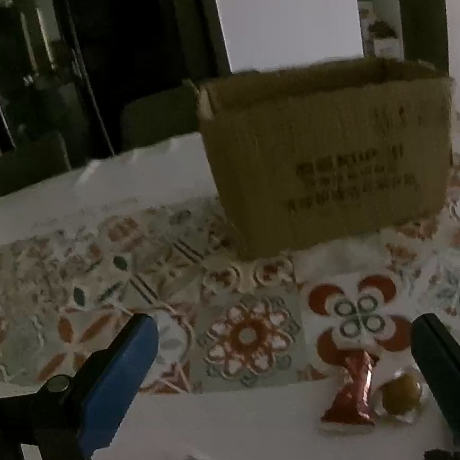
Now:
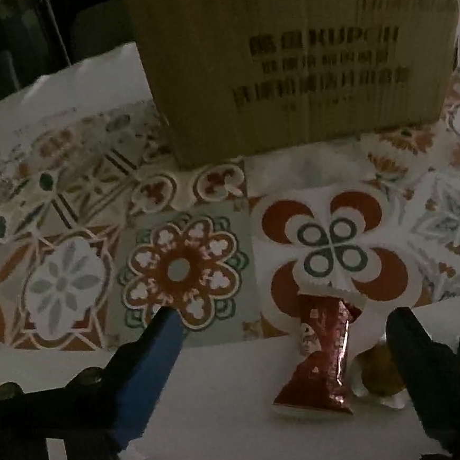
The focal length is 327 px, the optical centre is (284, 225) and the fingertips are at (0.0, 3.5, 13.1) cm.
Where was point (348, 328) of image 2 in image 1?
[371, 369]
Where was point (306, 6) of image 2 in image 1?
[334, 137]
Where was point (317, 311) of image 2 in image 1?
[350, 358]
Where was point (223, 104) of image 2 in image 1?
[276, 212]
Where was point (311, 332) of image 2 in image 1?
[346, 371]
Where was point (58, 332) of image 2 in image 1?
[148, 380]
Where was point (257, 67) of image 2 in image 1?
[300, 185]
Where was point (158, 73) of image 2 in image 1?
[227, 190]
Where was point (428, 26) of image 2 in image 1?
[426, 139]
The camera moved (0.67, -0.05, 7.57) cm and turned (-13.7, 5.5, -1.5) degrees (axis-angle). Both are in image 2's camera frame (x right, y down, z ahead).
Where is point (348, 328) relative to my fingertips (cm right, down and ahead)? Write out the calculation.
In image 1: (371, 369)
Lens distortion: too large to triangulate
Estimated depth ≈ 14.1 cm
Right of the camera ≈ 2.9 cm
Down from the camera ≈ 4.7 cm
Offset = (right, down, depth) - fingertips = (2.9, 4.7, 14.1) - (0.0, 3.5, 13.1) = (2.9, 1.2, 1.0) cm
Would closing now pinch that exact spot? maybe
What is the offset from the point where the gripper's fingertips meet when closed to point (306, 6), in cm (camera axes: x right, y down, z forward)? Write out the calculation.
In image 1: (334, 137)
Lens distortion: too large to triangulate
Estimated depth ≈ 16.0 cm
Right of the camera ≈ 1.3 cm
Down from the camera ≈ -12.9 cm
Offset = (right, down, depth) - fingertips = (1.3, -12.9, 16.0) - (0.0, 3.5, 13.1) = (1.3, -16.4, 2.9) cm
Would closing now pinch that exact spot? no
